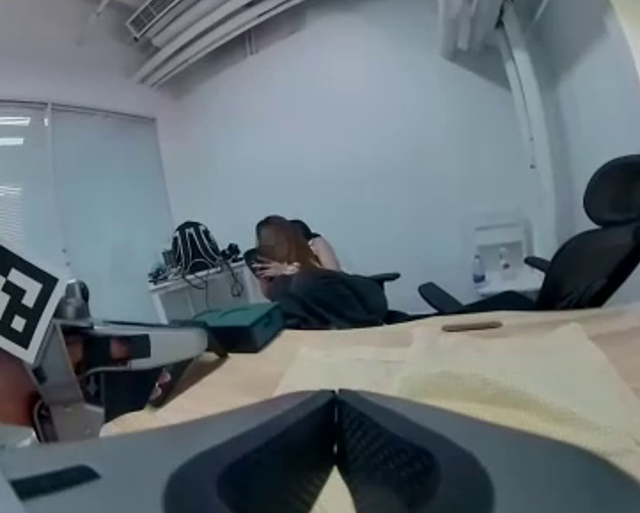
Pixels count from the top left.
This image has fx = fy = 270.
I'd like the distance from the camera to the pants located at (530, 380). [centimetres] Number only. 27.5
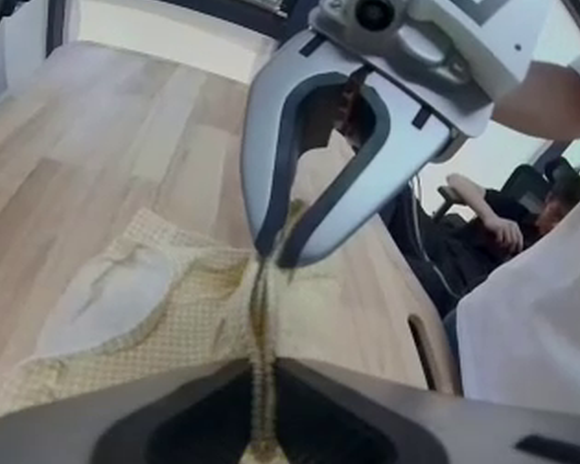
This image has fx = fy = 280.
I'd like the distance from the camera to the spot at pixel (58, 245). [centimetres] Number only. 20.5
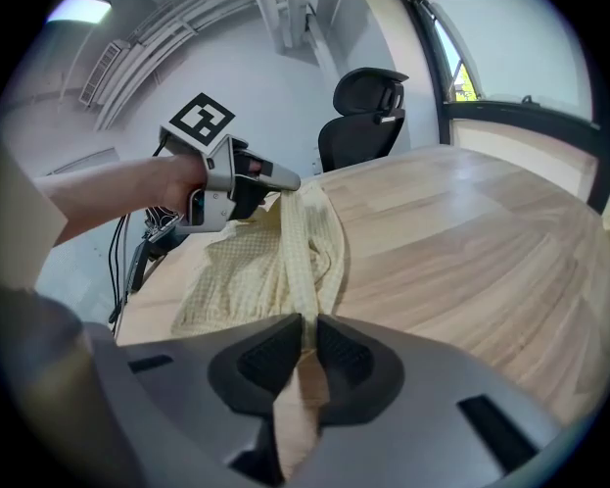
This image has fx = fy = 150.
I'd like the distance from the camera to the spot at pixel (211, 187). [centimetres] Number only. 14.2
